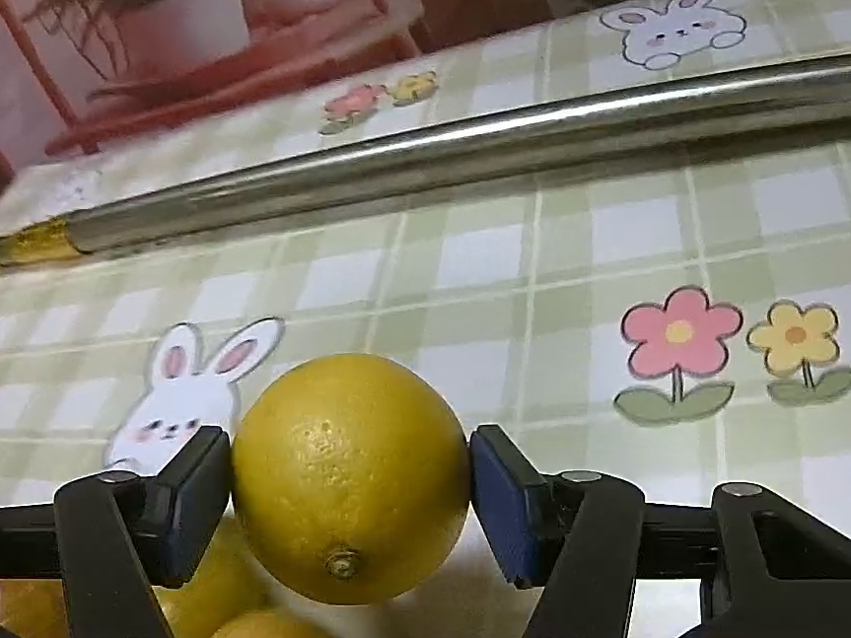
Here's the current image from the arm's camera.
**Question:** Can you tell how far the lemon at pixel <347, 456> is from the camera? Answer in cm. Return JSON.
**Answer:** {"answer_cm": 11.7}

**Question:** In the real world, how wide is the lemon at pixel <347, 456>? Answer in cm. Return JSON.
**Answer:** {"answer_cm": 4.1}

